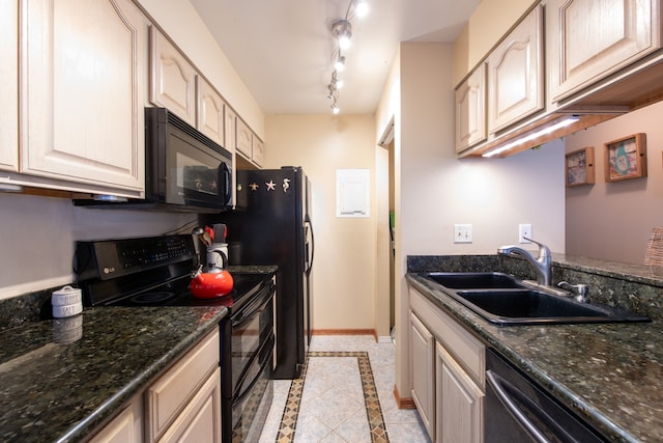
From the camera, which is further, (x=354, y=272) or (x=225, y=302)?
(x=354, y=272)

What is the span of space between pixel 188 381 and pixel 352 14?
1.95 meters

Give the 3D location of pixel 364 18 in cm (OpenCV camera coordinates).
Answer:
(19, -121, 162)

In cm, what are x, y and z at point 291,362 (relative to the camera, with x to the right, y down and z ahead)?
(-33, 115, 222)

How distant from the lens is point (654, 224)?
2.05 m

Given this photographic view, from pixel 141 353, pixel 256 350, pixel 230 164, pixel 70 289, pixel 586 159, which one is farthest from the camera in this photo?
pixel 586 159

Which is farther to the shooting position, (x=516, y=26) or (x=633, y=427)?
(x=516, y=26)

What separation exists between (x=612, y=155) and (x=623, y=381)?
2.63 metres

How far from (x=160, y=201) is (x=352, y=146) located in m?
2.31

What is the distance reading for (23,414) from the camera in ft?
1.67

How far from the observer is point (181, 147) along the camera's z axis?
4.10 feet

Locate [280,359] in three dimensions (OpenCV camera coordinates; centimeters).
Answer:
(-42, 113, 222)

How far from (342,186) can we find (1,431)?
9.27 ft

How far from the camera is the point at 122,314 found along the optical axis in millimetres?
1047

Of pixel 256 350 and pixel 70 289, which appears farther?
pixel 256 350

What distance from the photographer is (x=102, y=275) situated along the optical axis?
1163mm

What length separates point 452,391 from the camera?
1198mm

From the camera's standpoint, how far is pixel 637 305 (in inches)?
39.7

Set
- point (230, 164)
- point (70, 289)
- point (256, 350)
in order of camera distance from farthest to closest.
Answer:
point (230, 164) > point (256, 350) > point (70, 289)

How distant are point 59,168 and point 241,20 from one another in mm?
1404

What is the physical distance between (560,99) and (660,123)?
73.1 inches

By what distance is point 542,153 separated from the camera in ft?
5.82

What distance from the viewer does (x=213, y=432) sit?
3.53 feet
